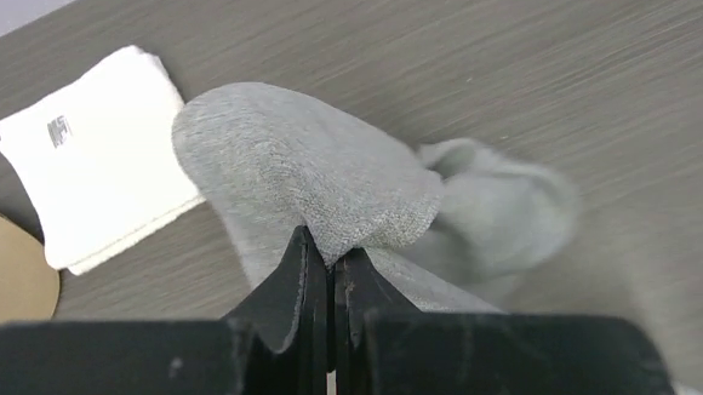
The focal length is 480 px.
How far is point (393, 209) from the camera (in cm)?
15.3
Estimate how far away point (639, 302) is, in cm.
39.8
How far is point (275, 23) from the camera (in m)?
0.49
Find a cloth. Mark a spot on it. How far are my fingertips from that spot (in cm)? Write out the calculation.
Where the fingertips would meet: at (328, 236), depth ≈ 14.9 cm
Cloth: at (89, 150), depth ≈ 47.8 cm
Forward = object depth - fingertip depth = 47.8 - 14.9 = 32.9 cm
Right of the fingertips ≈ -25.0 cm
Down from the fingertips ≈ -4.6 cm
Straight-line distance = √(forward² + right² + down²) = √(32.9² + (-25.0)² + (-4.6)²) = 41.6 cm
